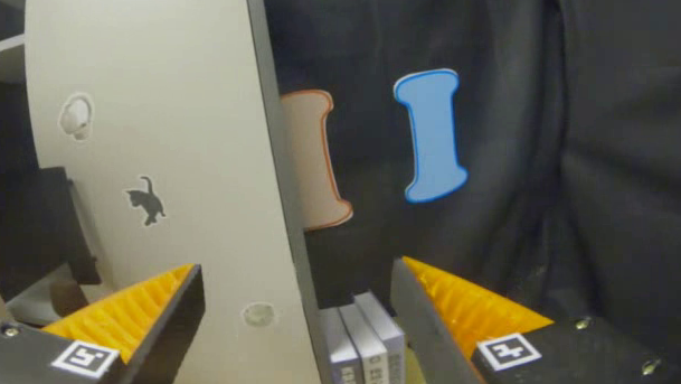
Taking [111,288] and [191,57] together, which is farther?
[111,288]

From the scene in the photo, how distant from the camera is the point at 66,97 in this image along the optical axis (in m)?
0.29

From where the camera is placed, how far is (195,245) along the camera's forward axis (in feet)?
1.22

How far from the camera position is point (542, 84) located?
0.73 m

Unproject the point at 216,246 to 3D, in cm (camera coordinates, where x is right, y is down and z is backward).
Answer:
(-13.2, 7.2, -37.5)

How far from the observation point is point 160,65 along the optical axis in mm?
308

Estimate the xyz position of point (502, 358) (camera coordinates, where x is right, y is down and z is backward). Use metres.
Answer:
(0.043, 0.052, -0.080)

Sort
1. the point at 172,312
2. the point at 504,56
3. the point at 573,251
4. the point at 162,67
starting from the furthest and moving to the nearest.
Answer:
1. the point at 573,251
2. the point at 504,56
3. the point at 162,67
4. the point at 172,312

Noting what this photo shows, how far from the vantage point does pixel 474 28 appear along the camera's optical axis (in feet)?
2.22

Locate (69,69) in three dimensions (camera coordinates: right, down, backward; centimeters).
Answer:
(-29.1, -13.5, -28.6)

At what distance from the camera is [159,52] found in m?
0.30

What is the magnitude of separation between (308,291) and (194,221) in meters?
0.16

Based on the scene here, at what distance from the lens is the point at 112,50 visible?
0.957 feet

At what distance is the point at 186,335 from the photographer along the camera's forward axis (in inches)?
4.77

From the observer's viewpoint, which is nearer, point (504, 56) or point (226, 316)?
point (226, 316)

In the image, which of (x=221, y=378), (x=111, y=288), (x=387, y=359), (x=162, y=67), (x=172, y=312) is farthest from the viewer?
(x=387, y=359)

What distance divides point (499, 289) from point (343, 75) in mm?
822

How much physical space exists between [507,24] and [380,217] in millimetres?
573

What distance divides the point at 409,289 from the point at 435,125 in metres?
0.64

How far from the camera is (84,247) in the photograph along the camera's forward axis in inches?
13.54

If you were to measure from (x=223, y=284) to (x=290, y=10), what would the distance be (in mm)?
557

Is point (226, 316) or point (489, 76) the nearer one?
point (226, 316)

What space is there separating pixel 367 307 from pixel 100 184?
18.68 inches
